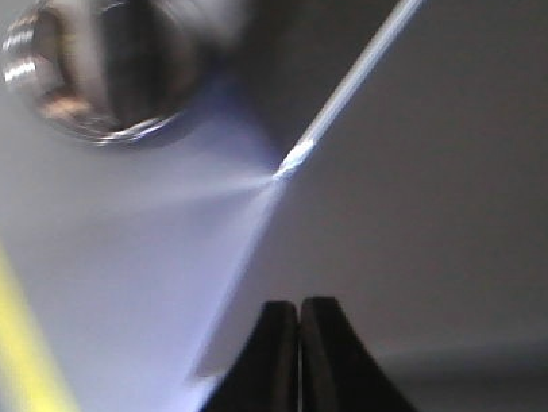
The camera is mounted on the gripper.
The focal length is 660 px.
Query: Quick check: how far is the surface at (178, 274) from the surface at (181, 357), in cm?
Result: 13.0 cm
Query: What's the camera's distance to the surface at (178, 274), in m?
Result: 1.104 m
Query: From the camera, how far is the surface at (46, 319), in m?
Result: 1.047 m
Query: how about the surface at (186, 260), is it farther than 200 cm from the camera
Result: No
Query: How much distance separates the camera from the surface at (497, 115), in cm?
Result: 43.8 cm
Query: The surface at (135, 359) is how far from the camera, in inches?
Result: 41.8 in
